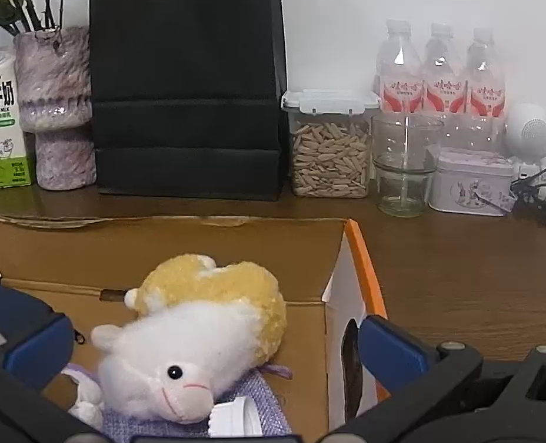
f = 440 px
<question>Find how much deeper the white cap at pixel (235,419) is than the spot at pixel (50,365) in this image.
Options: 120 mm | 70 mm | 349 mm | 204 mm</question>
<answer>70 mm</answer>
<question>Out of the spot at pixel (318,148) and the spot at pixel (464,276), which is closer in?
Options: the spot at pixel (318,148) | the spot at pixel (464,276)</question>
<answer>the spot at pixel (464,276)</answer>
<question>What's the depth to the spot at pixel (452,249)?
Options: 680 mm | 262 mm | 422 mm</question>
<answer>422 mm</answer>
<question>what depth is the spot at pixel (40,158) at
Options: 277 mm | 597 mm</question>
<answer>597 mm</answer>
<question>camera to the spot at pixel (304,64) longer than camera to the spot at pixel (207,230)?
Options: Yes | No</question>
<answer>Yes</answer>
